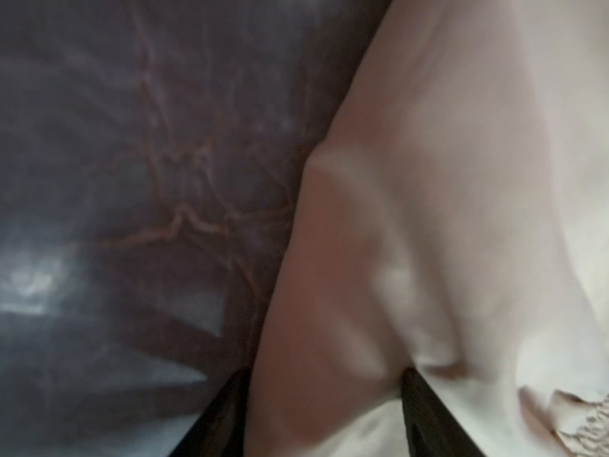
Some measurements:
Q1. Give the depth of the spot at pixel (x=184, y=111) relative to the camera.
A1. around 0.067 meters

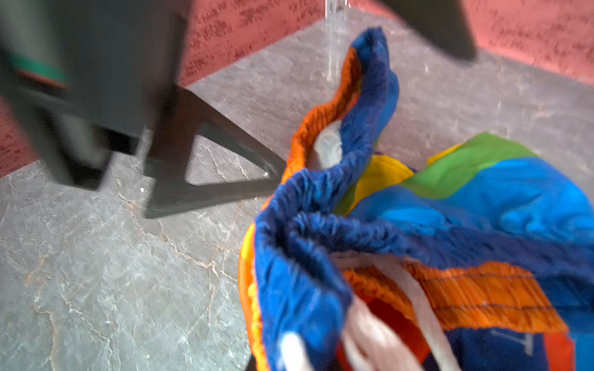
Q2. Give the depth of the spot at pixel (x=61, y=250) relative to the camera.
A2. around 0.221 meters

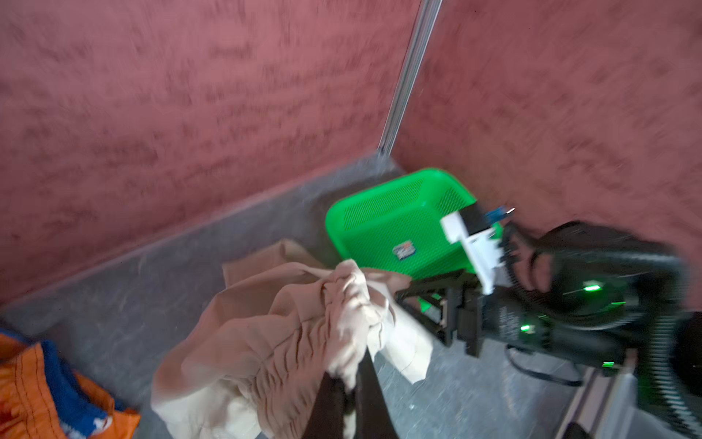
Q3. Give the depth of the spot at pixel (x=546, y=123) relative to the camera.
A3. around 0.490 meters

